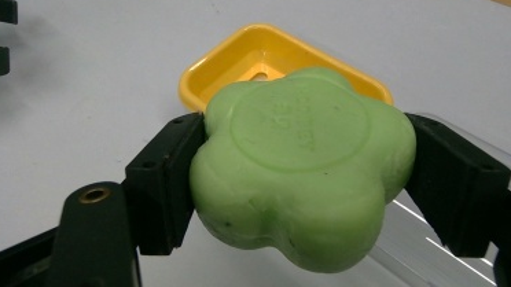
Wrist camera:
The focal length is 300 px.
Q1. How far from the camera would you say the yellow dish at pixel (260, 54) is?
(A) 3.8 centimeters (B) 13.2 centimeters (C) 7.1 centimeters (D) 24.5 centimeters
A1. D

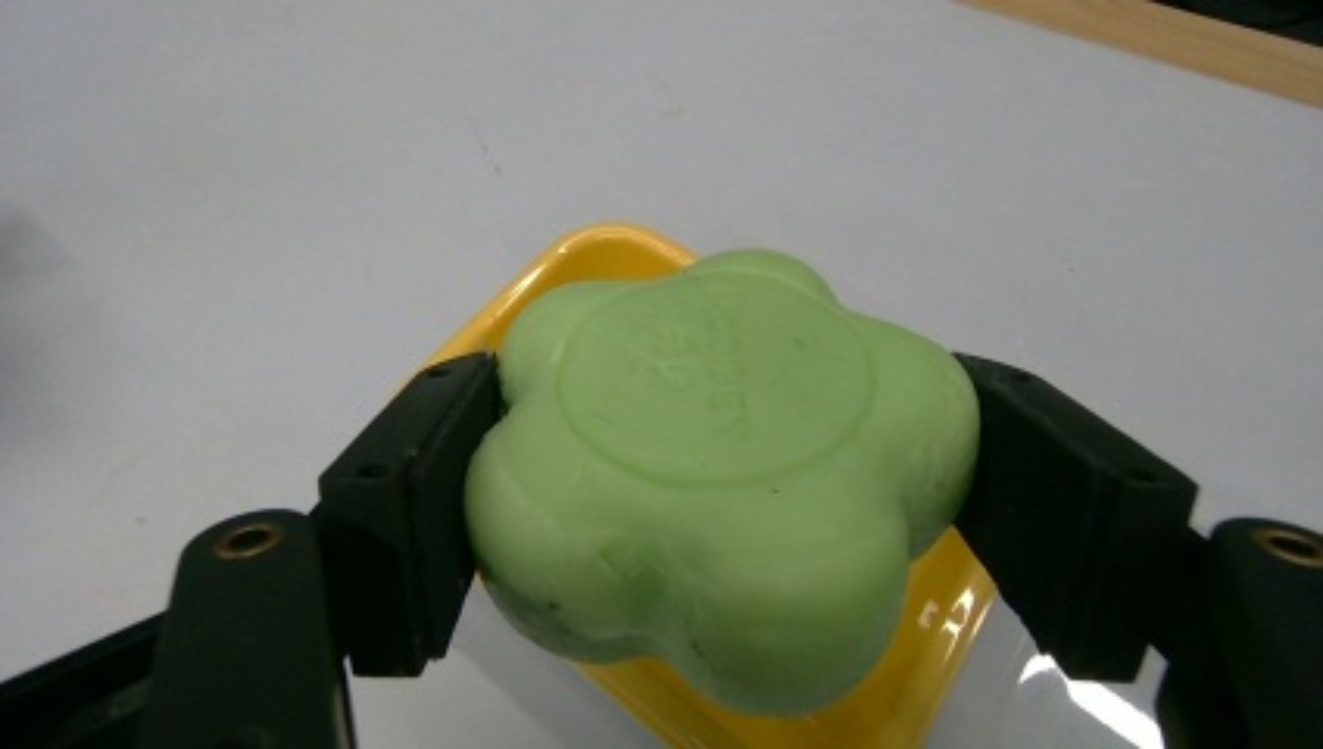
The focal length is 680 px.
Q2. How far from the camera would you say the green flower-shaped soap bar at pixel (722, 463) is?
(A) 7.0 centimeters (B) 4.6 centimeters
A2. A

